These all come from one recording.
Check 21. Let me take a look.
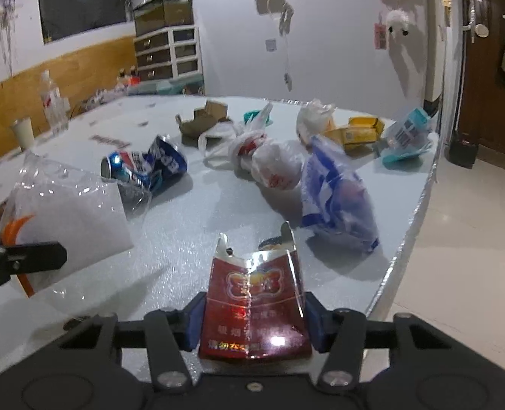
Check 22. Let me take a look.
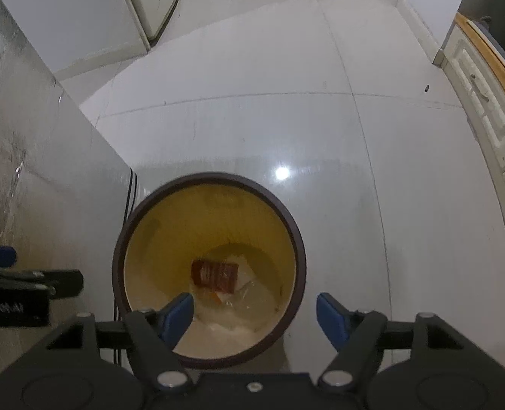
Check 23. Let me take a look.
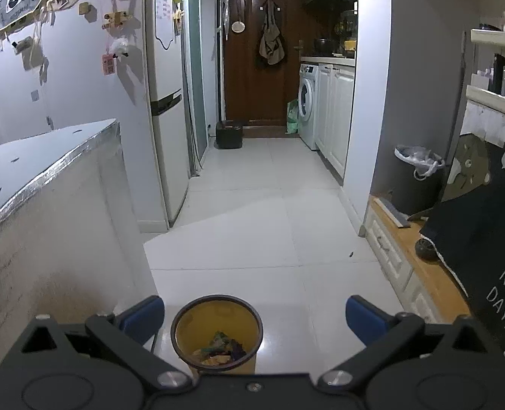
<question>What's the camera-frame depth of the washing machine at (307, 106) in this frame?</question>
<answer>around 257.6 centimetres</answer>
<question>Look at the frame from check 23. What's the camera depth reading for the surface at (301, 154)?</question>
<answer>around 258.8 centimetres</answer>
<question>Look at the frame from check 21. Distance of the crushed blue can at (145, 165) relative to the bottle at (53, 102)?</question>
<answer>around 70.0 centimetres</answer>
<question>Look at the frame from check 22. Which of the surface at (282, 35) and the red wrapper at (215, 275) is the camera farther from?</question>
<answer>the surface at (282, 35)</answer>
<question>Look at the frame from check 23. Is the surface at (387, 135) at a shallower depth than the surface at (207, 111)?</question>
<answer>yes</answer>
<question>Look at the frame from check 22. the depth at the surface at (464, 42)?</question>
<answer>around 58.7 centimetres</answer>
